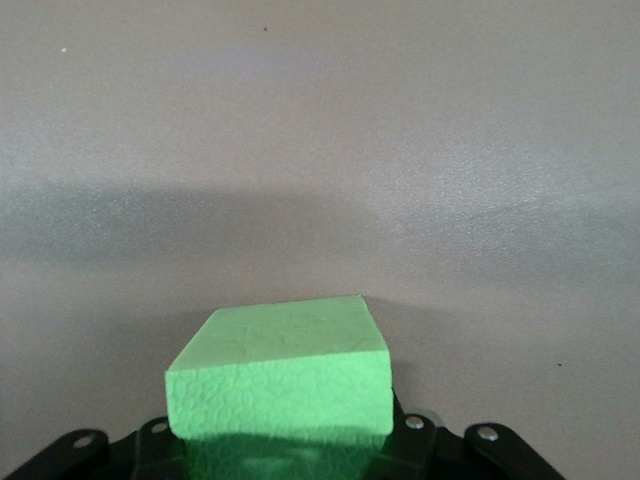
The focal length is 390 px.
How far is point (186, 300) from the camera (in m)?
0.162
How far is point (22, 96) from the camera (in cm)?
15.5
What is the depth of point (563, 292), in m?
0.162
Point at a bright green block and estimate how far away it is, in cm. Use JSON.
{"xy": [296, 370], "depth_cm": 10.6}
